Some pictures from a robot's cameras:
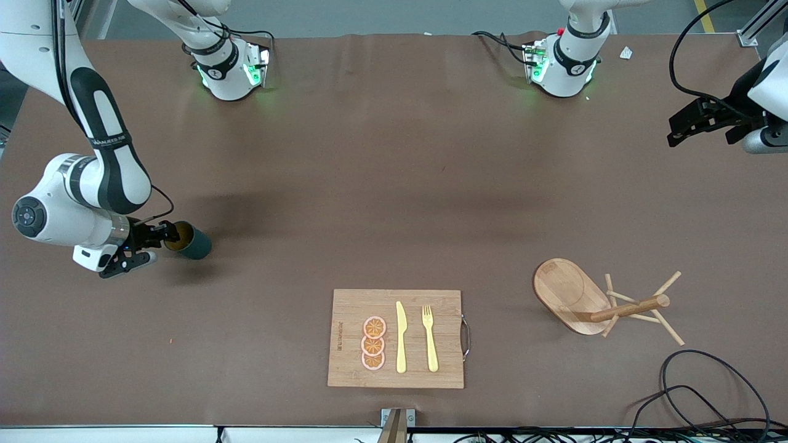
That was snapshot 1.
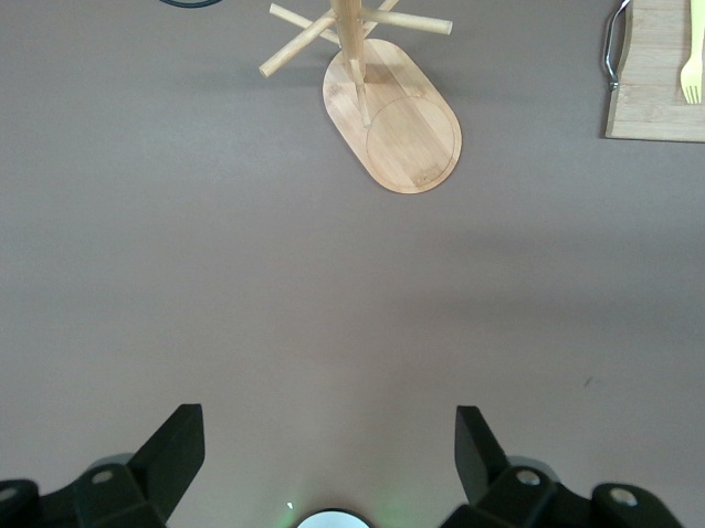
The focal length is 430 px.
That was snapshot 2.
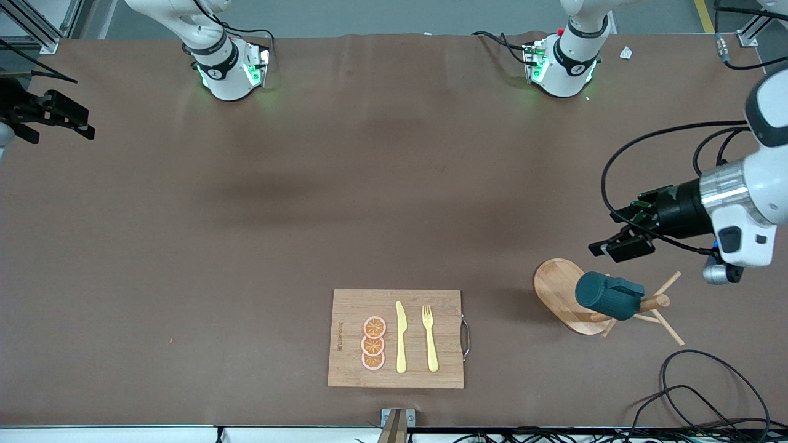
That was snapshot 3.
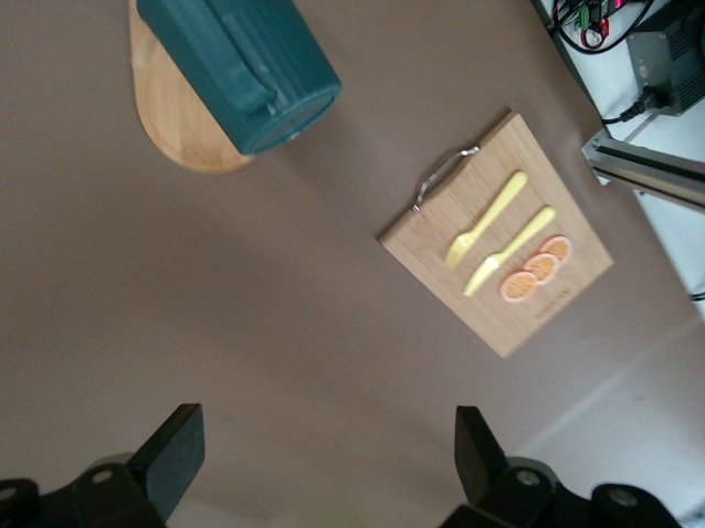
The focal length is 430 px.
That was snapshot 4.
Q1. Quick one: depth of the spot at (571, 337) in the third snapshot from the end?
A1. 63.6 centimetres.

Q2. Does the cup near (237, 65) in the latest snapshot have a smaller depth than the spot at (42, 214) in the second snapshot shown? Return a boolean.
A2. True

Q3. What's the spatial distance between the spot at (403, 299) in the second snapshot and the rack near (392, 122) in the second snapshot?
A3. 25.2 centimetres.

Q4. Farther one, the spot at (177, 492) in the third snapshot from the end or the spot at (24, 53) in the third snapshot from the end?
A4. The spot at (24, 53) in the third snapshot from the end.

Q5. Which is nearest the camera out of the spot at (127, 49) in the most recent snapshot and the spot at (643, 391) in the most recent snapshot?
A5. The spot at (127, 49) in the most recent snapshot.

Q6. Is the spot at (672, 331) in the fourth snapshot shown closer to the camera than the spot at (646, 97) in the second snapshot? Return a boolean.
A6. False

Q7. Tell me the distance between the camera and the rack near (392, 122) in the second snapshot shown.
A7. 57.7 centimetres.

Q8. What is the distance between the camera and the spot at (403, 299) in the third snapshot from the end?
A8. 63.4 centimetres.

